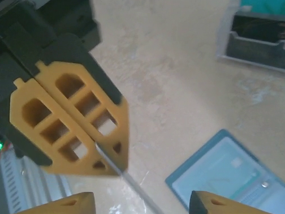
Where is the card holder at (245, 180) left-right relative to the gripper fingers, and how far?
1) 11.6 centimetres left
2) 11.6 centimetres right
2
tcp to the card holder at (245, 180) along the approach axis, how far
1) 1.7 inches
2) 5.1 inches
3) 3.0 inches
2
